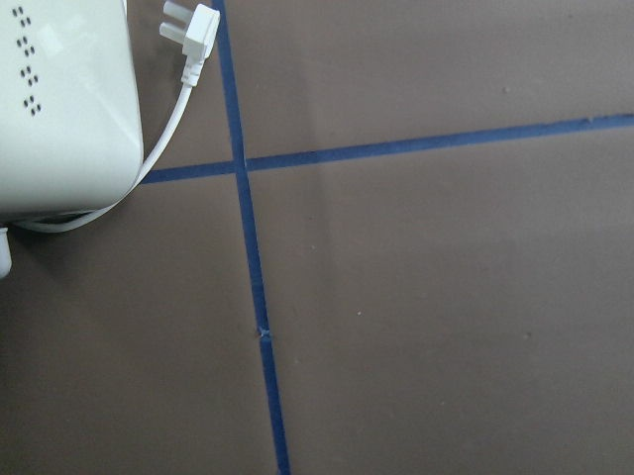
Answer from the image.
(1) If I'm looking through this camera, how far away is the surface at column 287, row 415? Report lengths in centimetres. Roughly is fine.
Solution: About 37cm
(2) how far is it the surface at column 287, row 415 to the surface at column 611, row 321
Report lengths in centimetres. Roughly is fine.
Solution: About 27cm
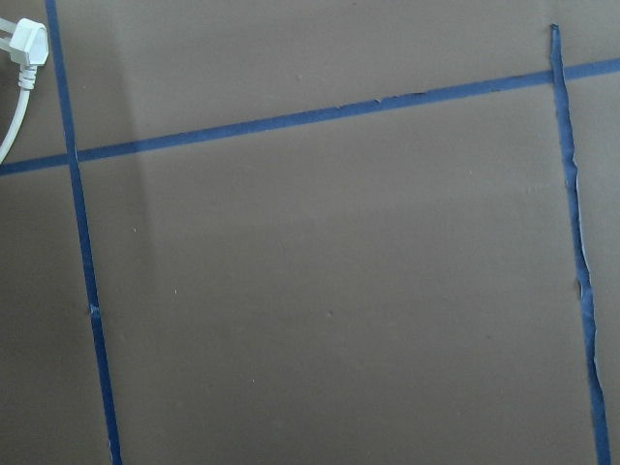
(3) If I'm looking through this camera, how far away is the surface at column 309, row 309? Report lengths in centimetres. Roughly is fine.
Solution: About 37cm
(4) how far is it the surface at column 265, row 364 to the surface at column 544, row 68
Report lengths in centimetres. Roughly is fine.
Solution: About 32cm
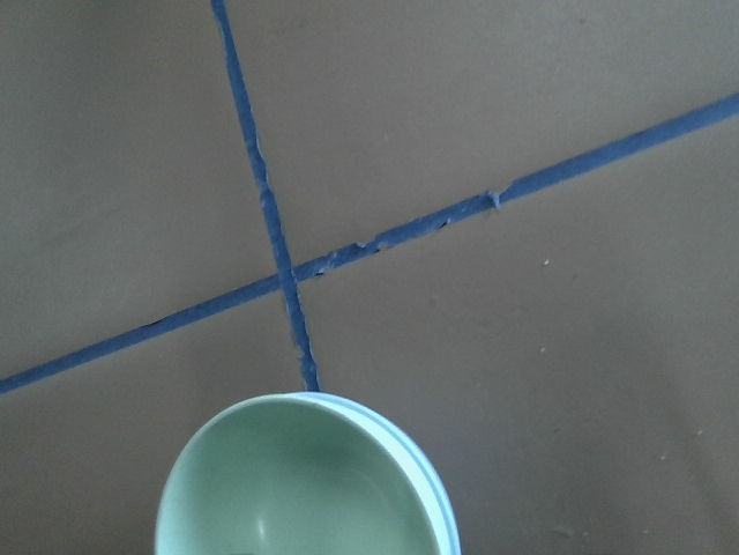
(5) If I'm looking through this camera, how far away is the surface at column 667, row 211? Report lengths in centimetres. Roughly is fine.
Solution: About 26cm
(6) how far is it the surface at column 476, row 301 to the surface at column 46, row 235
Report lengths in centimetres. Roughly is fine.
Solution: About 31cm
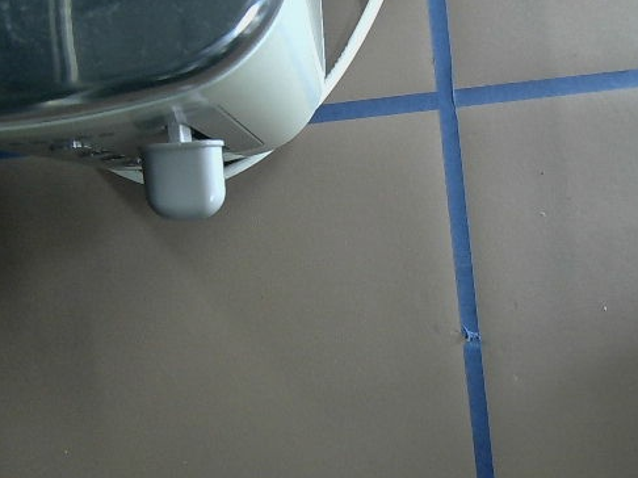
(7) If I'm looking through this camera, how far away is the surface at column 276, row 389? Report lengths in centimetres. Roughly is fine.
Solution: About 35cm
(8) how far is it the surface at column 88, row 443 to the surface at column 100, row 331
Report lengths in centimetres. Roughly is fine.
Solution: About 7cm
